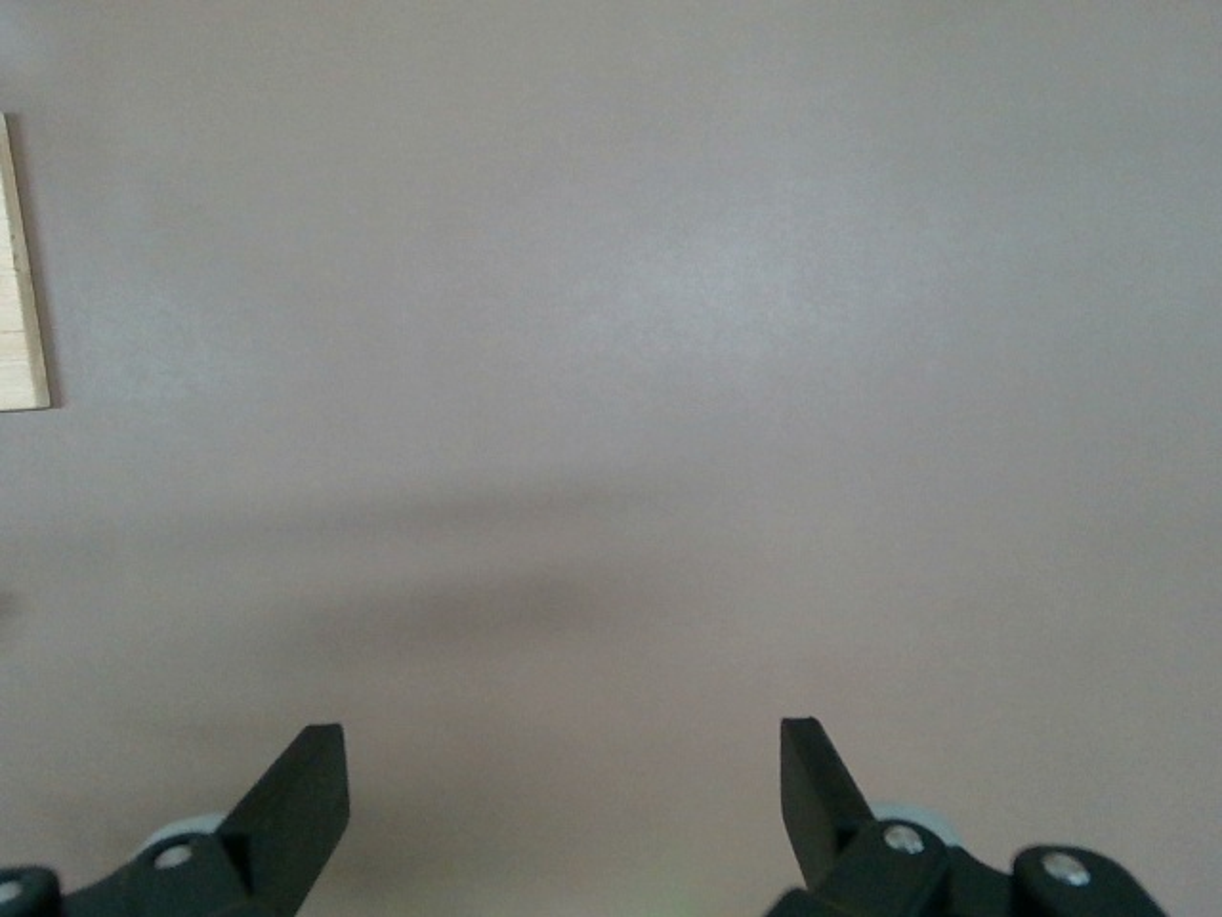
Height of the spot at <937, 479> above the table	0.0 inches
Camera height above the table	24.5 inches
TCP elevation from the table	18.4 inches
